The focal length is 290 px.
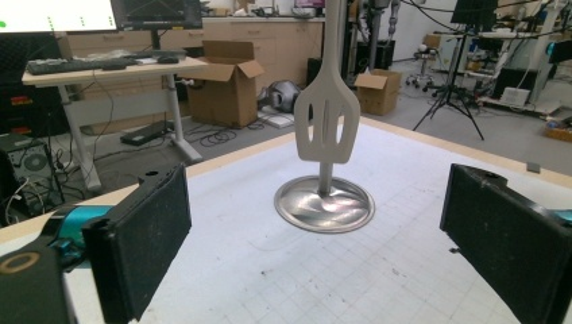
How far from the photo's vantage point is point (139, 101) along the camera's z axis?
1892 mm

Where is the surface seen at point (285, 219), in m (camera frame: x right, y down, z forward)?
(-0.001, 0.078, 0.401)

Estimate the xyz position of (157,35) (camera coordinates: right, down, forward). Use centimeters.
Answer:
(-81.5, -79.7, 183.8)

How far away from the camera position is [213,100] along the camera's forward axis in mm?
2442

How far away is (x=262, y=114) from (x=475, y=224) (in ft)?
8.825

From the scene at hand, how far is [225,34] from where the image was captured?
267.7 cm

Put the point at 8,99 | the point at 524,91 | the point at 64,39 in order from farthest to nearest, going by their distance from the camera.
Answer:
1. the point at 524,91
2. the point at 8,99
3. the point at 64,39

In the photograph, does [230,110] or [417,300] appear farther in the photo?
[230,110]

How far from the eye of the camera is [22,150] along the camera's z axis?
1.329 metres

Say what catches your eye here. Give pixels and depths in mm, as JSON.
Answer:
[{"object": "spatula", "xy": [327, 124], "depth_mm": 380}]

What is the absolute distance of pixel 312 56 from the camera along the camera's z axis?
3.536 m

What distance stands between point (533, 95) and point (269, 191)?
378.9 centimetres

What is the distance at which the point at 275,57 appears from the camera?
3141 millimetres

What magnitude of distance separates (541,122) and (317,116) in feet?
11.466

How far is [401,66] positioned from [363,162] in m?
4.773

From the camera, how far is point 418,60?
475.2 cm

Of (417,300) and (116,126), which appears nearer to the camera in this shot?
(417,300)

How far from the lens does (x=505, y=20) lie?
3973 millimetres
